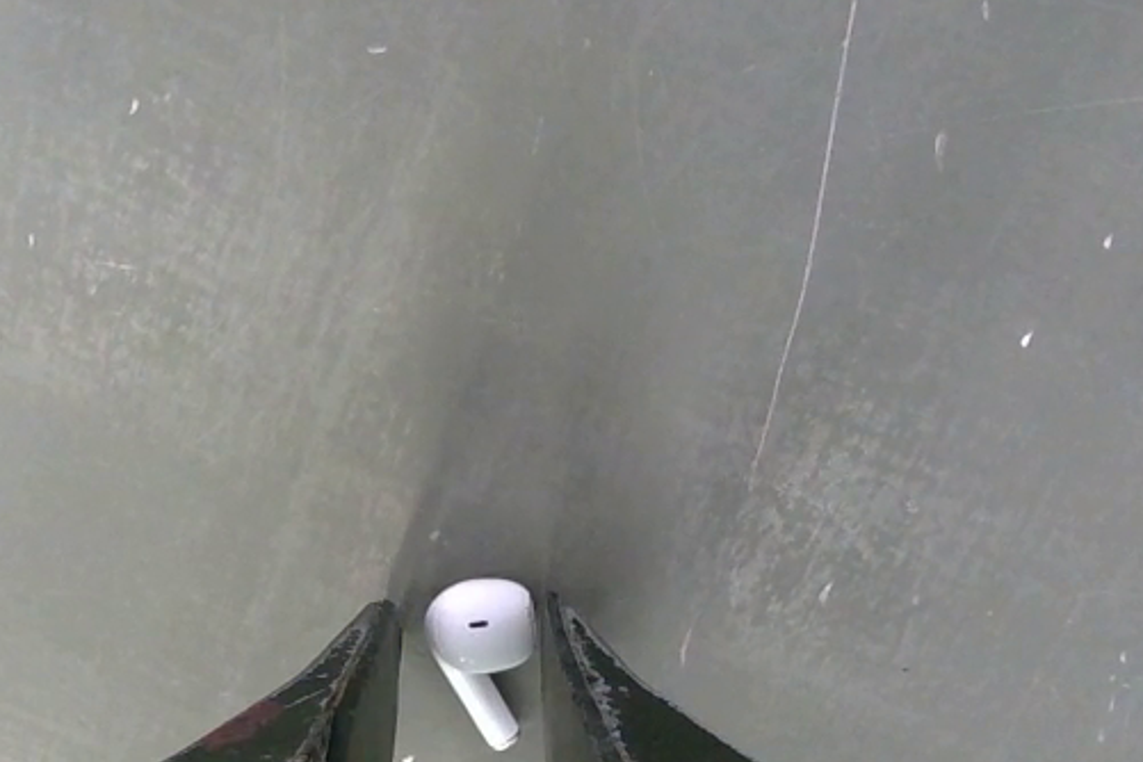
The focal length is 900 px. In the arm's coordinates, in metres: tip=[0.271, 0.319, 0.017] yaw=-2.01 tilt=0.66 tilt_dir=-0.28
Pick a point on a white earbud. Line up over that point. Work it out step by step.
White earbud: pixel (480, 621)
Spot straight below the gripper: (470, 619)
Error right in the image ≈ 0.001 m
Error up in the image ≈ 0.000 m
Image right, in the arm's axes = (cos(yaw), sin(yaw)) = (cos(-2.01), sin(-2.01)) = (-0.425, -0.905)
Image up, in the arm's axes = (-sin(yaw), cos(yaw)) = (0.905, -0.425)
Move = error right × image right + error up × image up = 0.001 × (-0.425, -0.905) + 0.000 × (0.905, -0.425) = (0.000, -0.001) m
Target = tip + move = (0.271, 0.319) + (0.000, -0.001) = (0.271, 0.318) m
Length of the move = √(0.000² + (-0.001)²) = 0.001 m
Already lined up (within 0.02 m)? 0.001 < 0.02, so yes
